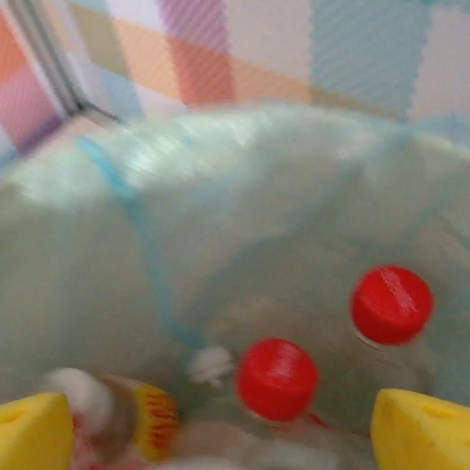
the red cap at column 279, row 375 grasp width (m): 0.030
